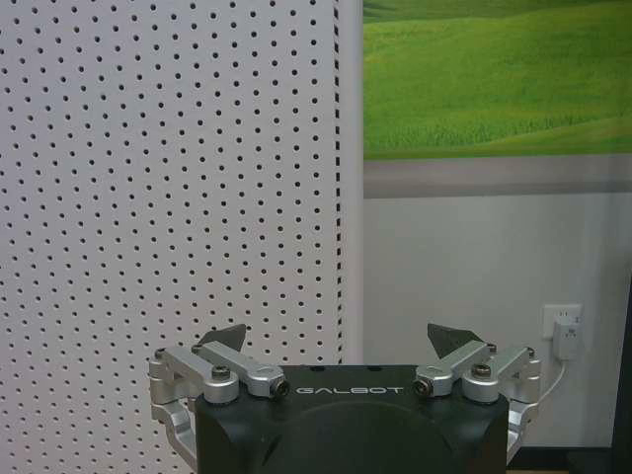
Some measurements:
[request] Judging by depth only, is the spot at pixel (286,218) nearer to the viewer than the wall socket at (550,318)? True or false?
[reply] True
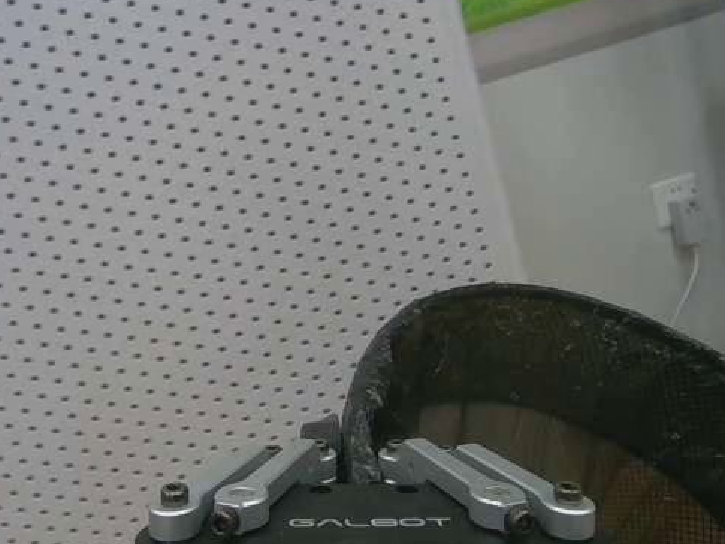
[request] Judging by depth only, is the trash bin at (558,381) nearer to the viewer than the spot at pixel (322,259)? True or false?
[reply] True
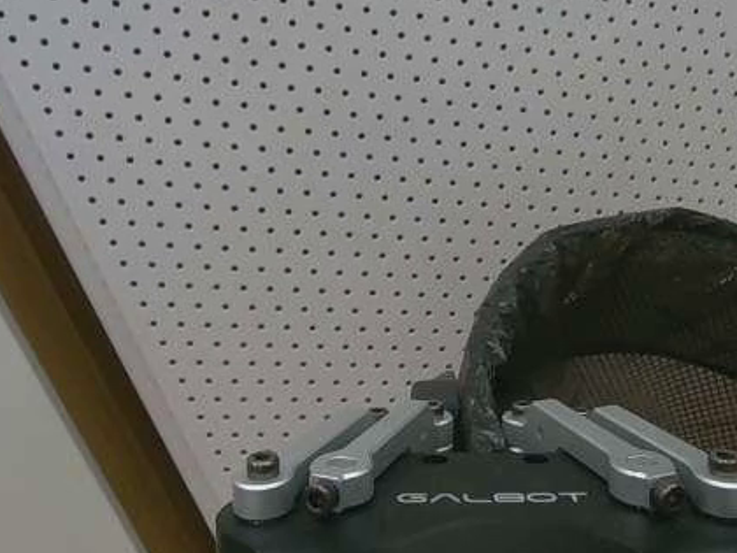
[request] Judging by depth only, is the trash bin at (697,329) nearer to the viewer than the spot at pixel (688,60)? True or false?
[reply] True
